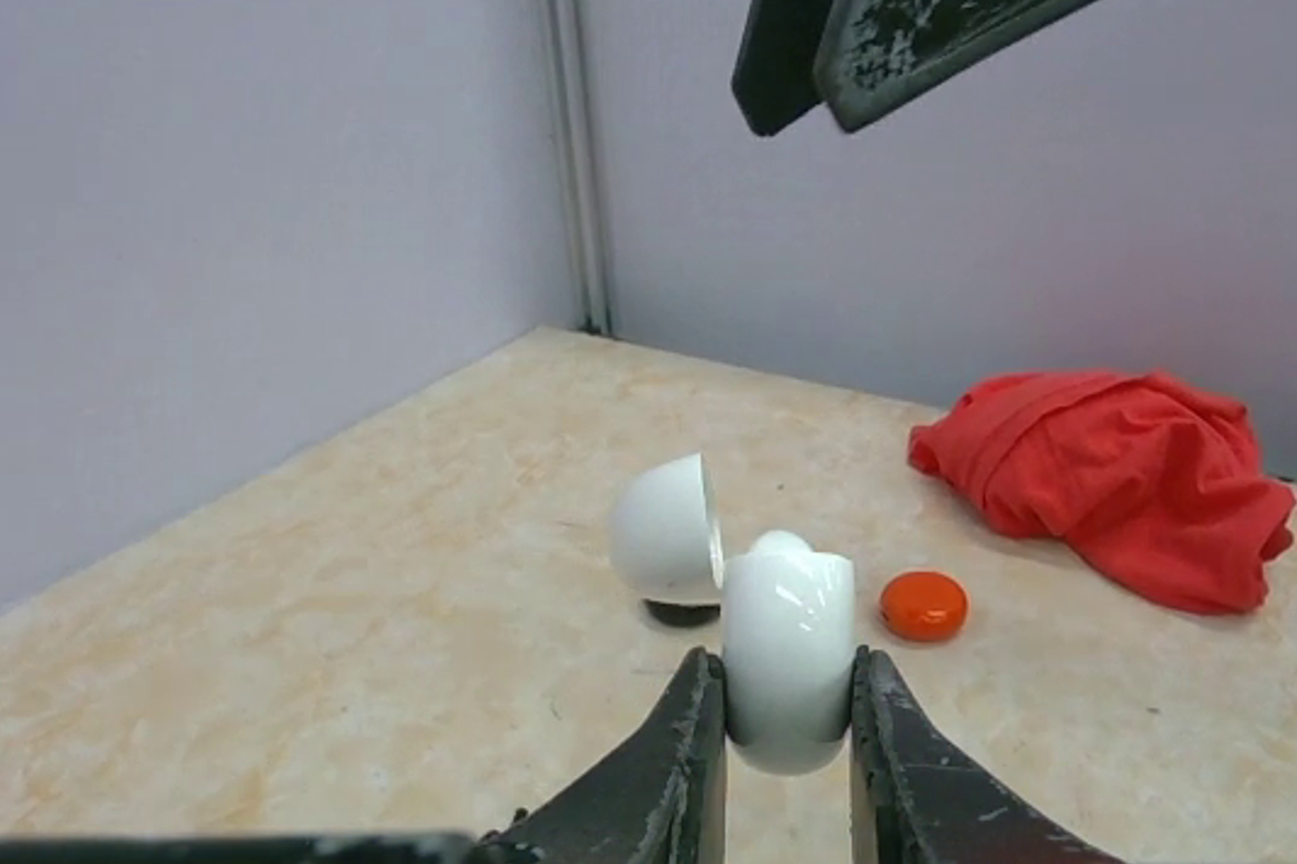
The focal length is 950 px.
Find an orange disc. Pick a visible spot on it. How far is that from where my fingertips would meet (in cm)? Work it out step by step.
Where the fingertips would meet: pixel (794, 676), depth ≈ 14.9 cm
Orange disc: pixel (925, 602), depth ≈ 52.9 cm
Ahead = object depth − fingertip depth = 52.9 − 14.9 = 38.0 cm
Right of the fingertips ≈ 7.5 cm
Down from the fingertips ≈ 0.8 cm
Straight-line distance = √(ahead² + right² + down²) = √(38.0² + 7.5² + 0.8²) = 38.7 cm
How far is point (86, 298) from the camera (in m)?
0.555
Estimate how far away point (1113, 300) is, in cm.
73.5
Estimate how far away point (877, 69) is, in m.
0.158
